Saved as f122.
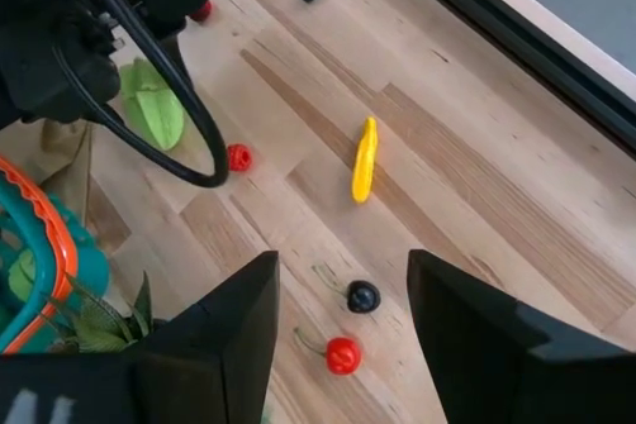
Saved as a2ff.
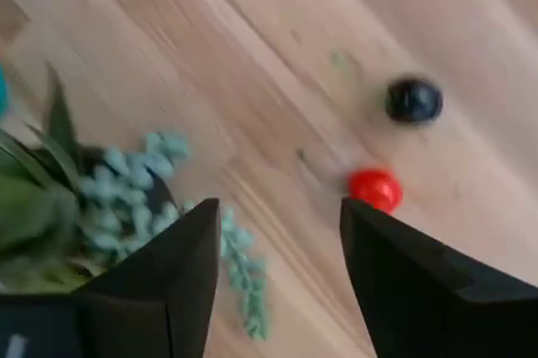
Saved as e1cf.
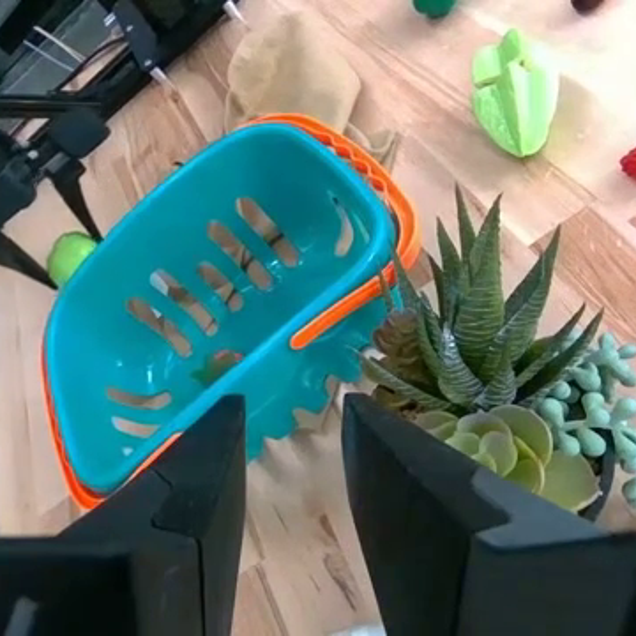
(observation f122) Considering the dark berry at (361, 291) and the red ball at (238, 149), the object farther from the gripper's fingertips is the red ball.
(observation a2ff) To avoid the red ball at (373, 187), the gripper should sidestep left.
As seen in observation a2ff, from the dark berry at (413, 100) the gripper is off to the left.
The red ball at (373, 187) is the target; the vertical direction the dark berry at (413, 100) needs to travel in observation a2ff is down.
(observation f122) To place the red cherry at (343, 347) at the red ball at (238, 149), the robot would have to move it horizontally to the left in the image.
